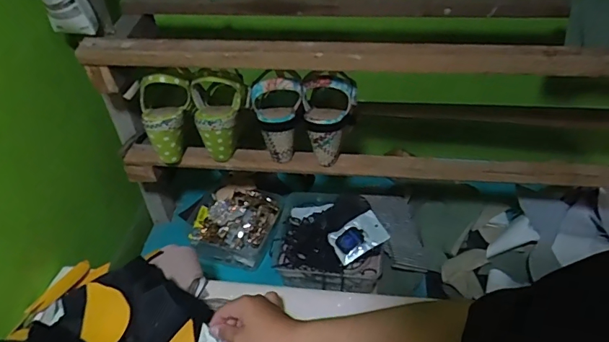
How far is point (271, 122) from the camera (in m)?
0.660
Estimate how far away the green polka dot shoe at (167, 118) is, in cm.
70.8
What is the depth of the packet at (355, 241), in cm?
83.5
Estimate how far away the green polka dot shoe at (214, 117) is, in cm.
71.4
